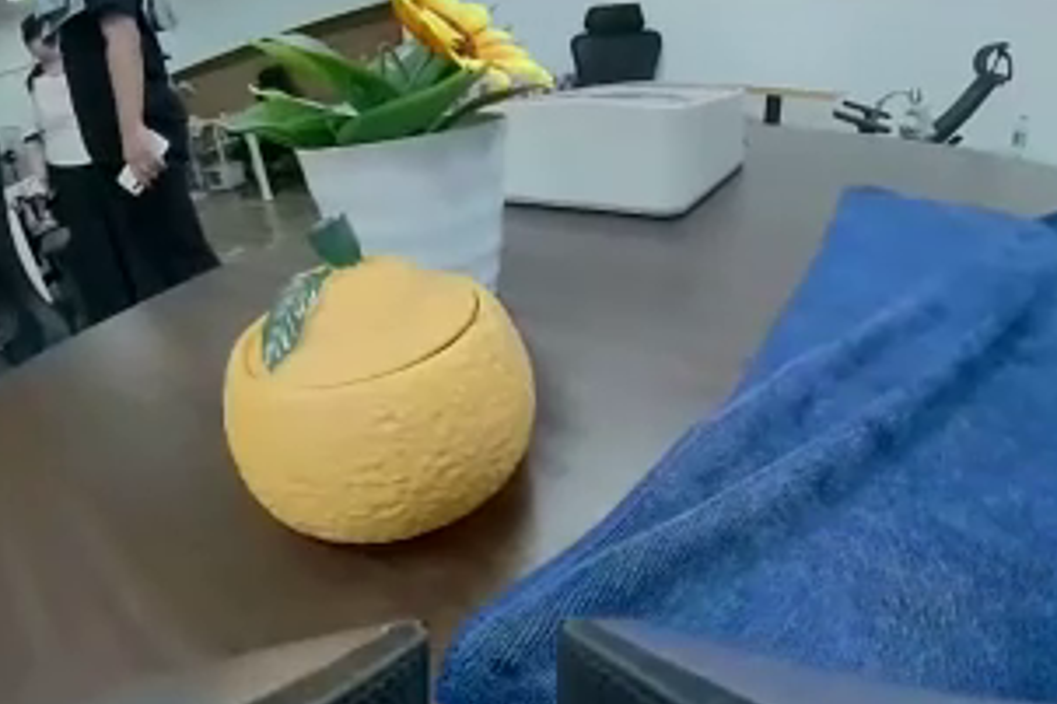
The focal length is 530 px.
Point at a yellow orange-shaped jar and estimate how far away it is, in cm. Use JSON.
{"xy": [379, 401], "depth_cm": 12.5}
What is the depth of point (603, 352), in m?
0.237
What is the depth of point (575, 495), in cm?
16.4
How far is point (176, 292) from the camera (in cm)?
37.9
